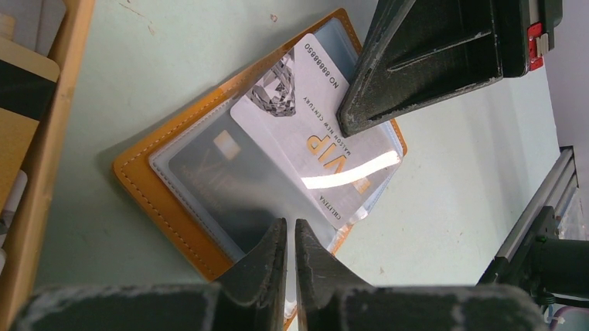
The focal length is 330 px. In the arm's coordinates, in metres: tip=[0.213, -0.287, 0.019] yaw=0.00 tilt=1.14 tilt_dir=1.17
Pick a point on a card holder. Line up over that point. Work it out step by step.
Card holder: pixel (138, 166)
Going straight down, the gripper lands at: (271, 226)
Offset right in the picture ≈ -0.062 m
Offset up in the picture ≈ 0.023 m
Picture right, in the arm's axes = (cos(yaw), sin(yaw)) = (cos(0.00), sin(0.00)) = (1.000, 0.000)
Picture up, in the arm's axes = (-sin(yaw), cos(yaw)) = (0.000, 1.000)
Move = offset right × picture right + offset up × picture up = -0.062 × (1.000, 0.000) + 0.023 × (0.000, 1.000) = (-0.062, 0.023) m
Target = tip + move = (0.213, -0.287) + (-0.062, 0.023) = (0.151, -0.264) m
Length of the move = √((-0.062)² + 0.023²) = 0.066 m
Lined up before the move (within 0.02 m)? 0.066 ≥ 0.02, so no
